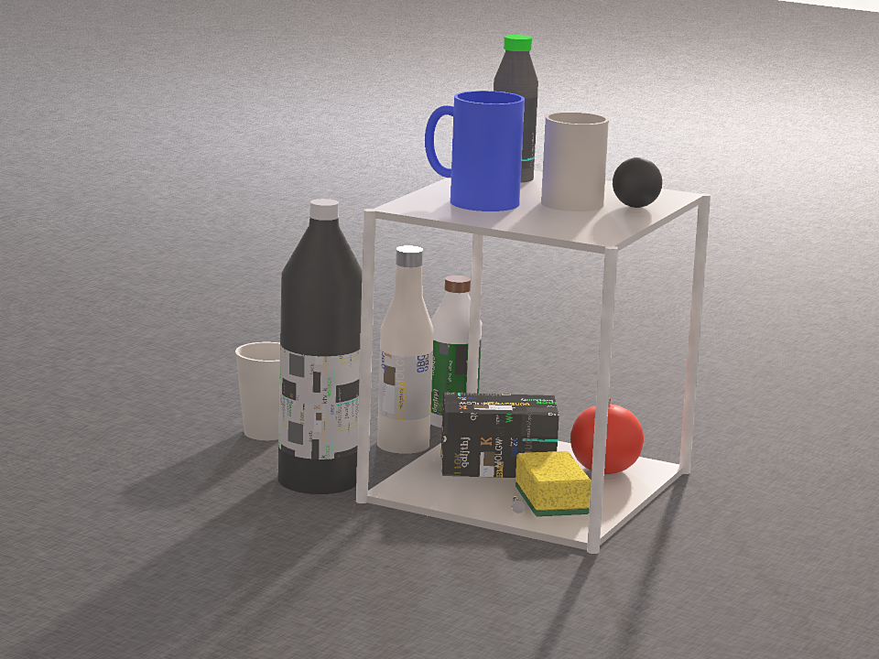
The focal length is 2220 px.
How far off is the ball at pixel [637, 182] from the bottle at pixel [320, 359]? Answer in m.
=> 0.38 meters
Please tell me the depth of the box at pixel [494, 432] as seen from the camera. Answer in m.
=> 2.41 meters
What distance separates the bottle at pixel [320, 359] from the camera? Answer in m.
=> 2.33 meters
How far is the sponge at pixel [552, 483] from me, looking through this camera? Answer in m.
=> 2.31 meters
Distance of the ball at pixel [637, 182] from the lens? Answer in m.
=> 2.29 meters
